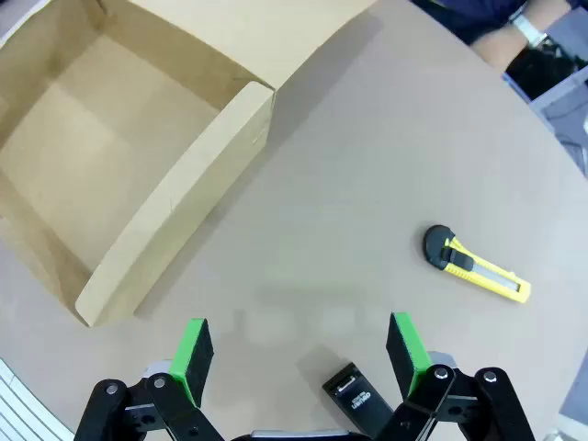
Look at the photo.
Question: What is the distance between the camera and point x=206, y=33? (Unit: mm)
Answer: 197 millimeters

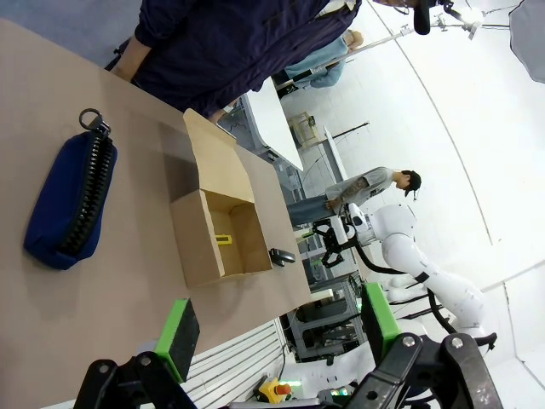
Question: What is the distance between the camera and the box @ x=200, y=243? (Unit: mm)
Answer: 590 millimeters

